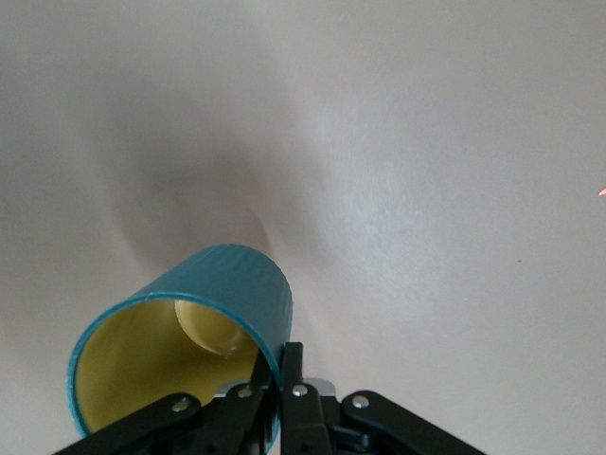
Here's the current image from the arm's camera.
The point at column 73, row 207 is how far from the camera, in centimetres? 26.7 cm
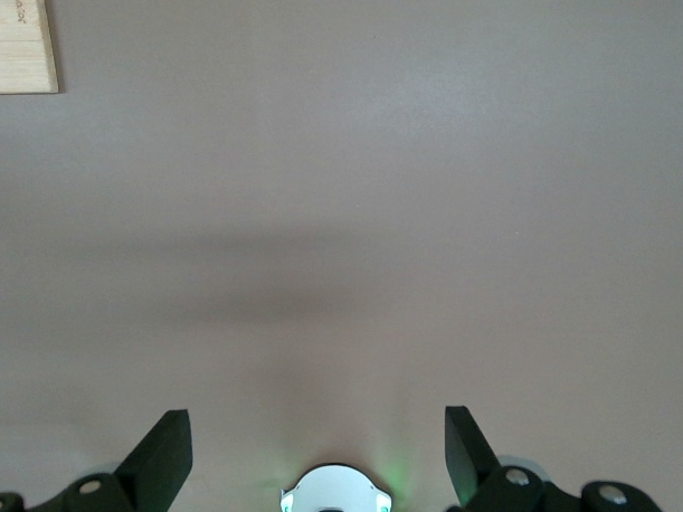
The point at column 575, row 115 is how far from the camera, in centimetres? 58.1 cm
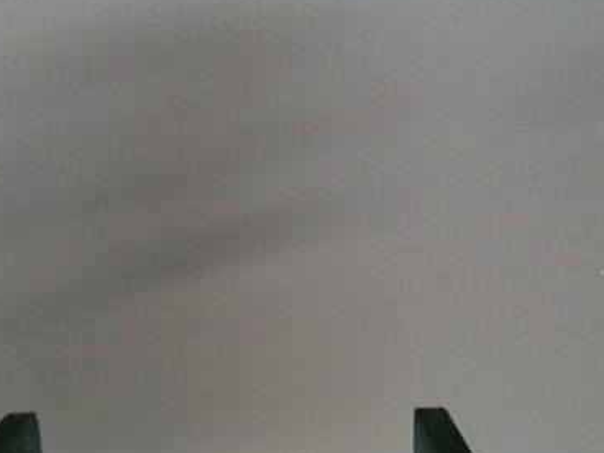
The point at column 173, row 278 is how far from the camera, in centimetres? 38.3 cm
